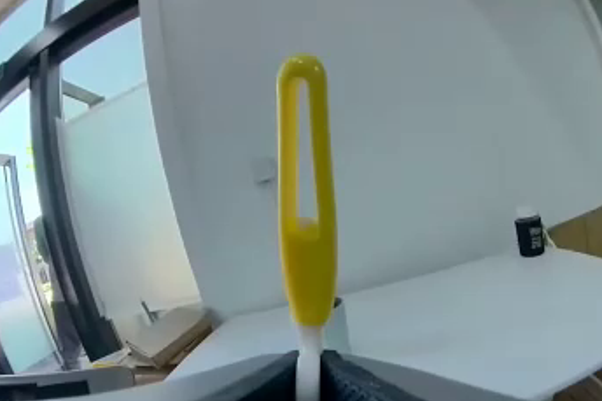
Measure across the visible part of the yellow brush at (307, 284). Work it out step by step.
Real span ≈ 2.0 cm
Endpoints: (284, 284), (335, 284)
Apparent span = 335 − 284 = 51 px
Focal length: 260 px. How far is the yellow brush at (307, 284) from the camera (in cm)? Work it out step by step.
Depth = focal length × real span / apparent span = 260 × 2.0 / 51 = 10.2 cm
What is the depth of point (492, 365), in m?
0.346
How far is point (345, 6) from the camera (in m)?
0.843
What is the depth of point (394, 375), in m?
0.084
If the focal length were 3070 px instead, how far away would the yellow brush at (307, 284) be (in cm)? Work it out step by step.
Depth = focal length × real span / apparent span = 3070 × 2.0 / 51 = 120.4 cm
